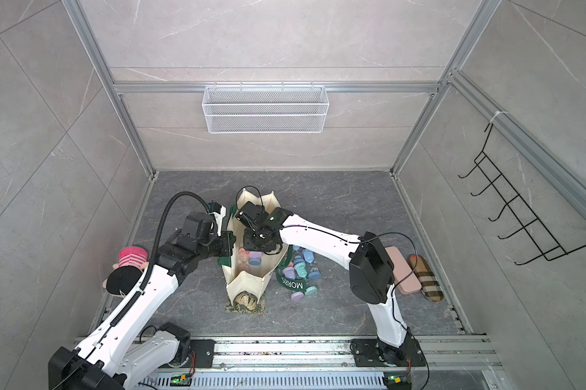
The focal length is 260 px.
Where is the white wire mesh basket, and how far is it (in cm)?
(241, 114), 89.9 cm
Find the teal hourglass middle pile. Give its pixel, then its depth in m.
(299, 266), 0.891 m
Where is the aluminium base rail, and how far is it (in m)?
(229, 361), 0.743 m
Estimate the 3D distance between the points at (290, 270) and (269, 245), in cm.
15.4
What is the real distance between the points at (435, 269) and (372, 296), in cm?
62.3
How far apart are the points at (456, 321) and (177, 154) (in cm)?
125.3
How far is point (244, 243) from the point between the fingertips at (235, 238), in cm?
3.3
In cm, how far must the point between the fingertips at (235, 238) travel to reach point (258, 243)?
8.1
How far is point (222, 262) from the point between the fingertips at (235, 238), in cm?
9.7
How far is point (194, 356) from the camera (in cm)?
73.8
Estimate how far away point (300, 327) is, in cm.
80.3
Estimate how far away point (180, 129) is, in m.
1.09
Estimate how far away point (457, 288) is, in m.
0.91
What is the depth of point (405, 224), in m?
1.05
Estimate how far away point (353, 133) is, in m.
1.11
